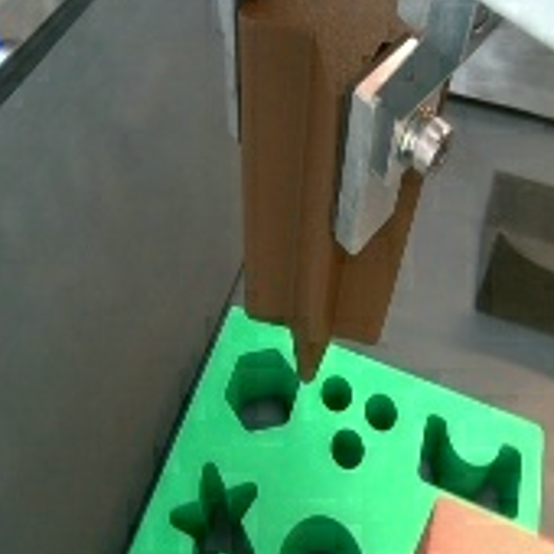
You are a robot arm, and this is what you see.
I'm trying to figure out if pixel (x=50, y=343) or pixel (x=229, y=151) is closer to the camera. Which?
pixel (x=50, y=343)
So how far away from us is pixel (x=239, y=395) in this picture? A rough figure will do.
395 millimetres
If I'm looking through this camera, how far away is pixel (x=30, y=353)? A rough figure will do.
333 millimetres
